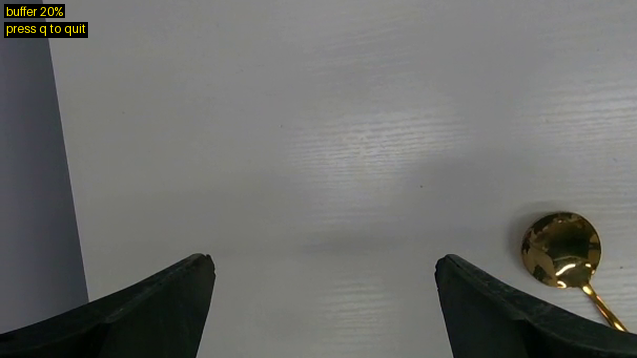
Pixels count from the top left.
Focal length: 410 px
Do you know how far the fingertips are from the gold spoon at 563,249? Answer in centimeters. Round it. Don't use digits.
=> Thirteen centimetres
